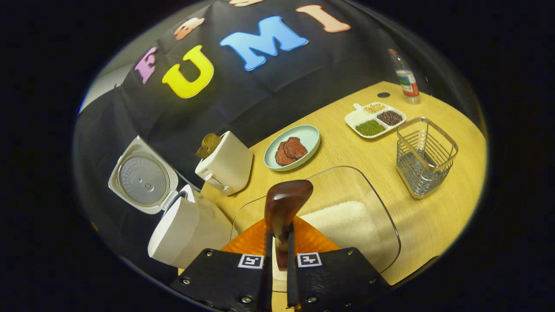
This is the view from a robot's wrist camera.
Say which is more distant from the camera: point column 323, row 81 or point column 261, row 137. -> point column 261, row 137
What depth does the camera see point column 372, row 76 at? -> approximately 46.6 centimetres
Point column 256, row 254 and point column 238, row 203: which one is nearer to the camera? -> point column 256, row 254
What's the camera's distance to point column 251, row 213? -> approximately 35.3 centimetres
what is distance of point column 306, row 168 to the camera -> approximately 37.9 centimetres
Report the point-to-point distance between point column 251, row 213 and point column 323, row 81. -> approximately 69.3 centimetres
